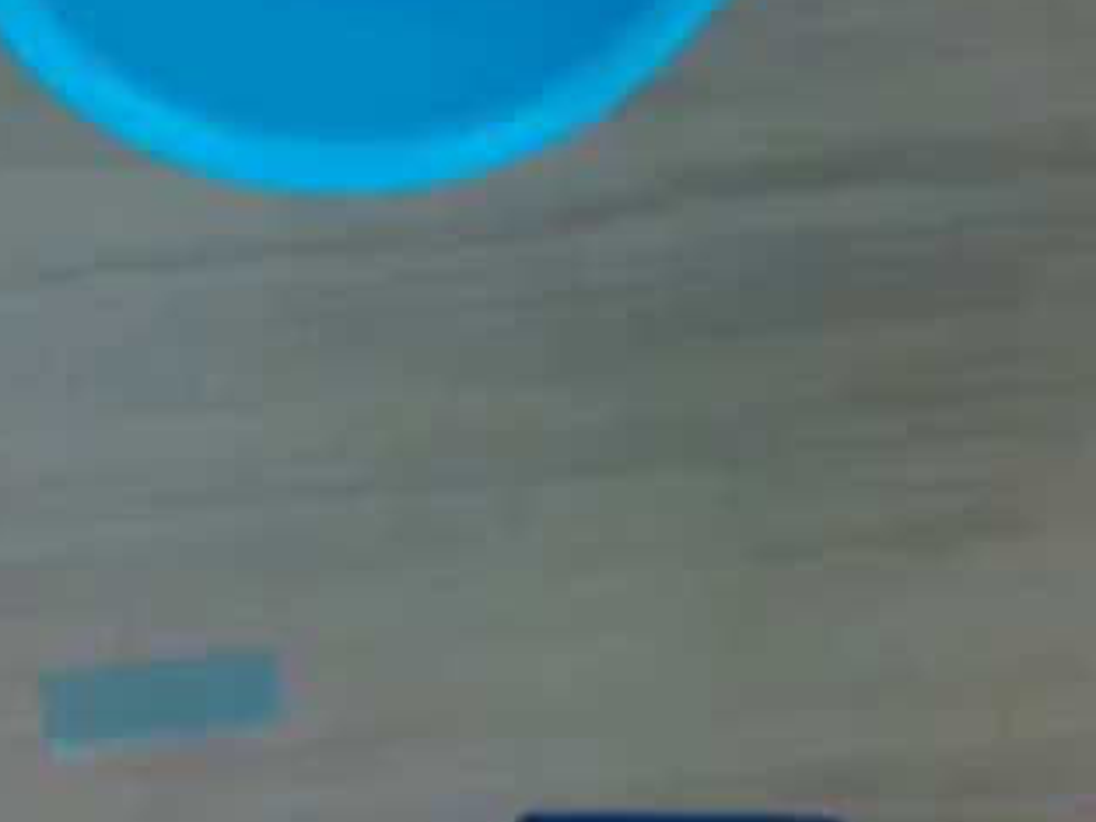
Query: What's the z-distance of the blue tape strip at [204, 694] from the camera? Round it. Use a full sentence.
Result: Along the camera's viewing axis, the blue tape strip at [204, 694] is 41 centimeters out.
